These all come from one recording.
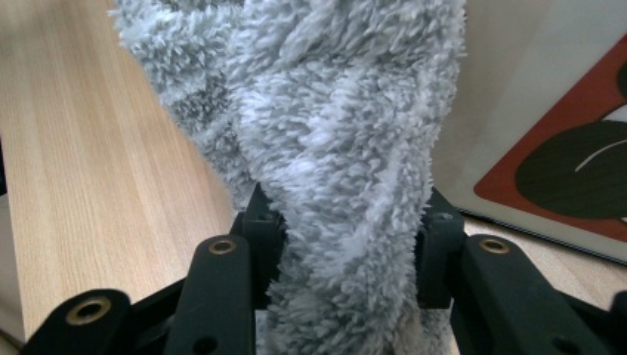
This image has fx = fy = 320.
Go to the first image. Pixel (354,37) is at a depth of 7 centimetres.
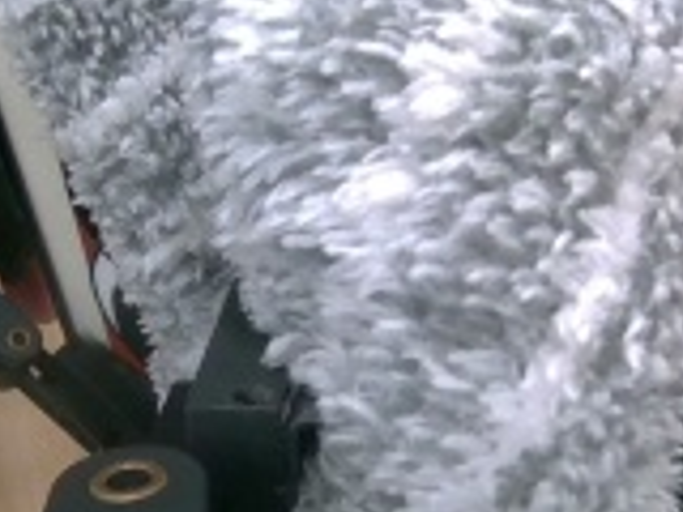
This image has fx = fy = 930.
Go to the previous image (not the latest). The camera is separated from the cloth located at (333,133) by 7 centimetres.
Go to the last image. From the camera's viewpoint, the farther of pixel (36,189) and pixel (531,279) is pixel (36,189).
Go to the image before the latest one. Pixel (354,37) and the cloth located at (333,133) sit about 2 centimetres from each other.
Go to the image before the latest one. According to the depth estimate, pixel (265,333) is 8 centimetres from the camera.
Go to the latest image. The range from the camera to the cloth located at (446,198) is 8 centimetres.
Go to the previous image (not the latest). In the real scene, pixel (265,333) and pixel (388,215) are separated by 4 centimetres, point to point.
